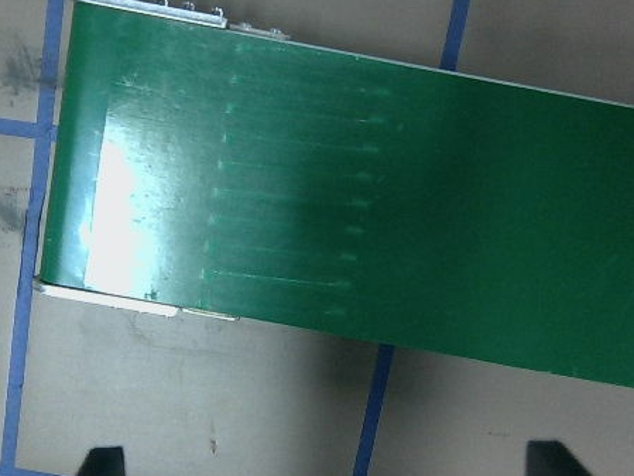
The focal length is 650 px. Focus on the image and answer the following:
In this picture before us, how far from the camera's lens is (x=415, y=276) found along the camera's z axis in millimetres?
359

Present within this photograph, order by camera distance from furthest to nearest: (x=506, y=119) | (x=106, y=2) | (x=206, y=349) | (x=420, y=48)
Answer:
(x=206, y=349) → (x=420, y=48) → (x=506, y=119) → (x=106, y=2)

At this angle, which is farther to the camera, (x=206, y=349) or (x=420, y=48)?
(x=206, y=349)

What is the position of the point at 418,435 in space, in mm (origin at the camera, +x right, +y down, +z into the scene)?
(68, 134, 453)

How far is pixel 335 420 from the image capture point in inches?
17.61

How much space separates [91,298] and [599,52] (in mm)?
337

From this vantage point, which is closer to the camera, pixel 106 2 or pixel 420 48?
pixel 106 2

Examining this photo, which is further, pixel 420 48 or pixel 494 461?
pixel 494 461

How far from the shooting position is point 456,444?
45.6cm

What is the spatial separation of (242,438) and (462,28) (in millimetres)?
302

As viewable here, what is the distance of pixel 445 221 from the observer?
0.355 metres

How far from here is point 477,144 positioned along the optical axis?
1.146 feet

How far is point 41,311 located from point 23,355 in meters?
0.034

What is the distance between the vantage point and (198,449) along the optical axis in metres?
0.446

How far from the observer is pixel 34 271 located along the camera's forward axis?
41.6cm

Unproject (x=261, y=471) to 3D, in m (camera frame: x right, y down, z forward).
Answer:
(-0.038, 0.160, 0.452)

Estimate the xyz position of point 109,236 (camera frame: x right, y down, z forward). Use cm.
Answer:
(-11.2, -0.1, 34.6)

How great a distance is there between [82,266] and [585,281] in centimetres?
27.4

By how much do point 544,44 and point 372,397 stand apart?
0.824 ft

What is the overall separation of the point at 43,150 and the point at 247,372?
19.6 centimetres

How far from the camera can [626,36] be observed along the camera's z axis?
40.9 centimetres

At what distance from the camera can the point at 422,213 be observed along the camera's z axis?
0.354 meters

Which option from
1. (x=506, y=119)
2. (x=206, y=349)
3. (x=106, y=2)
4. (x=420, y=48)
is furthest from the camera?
(x=206, y=349)
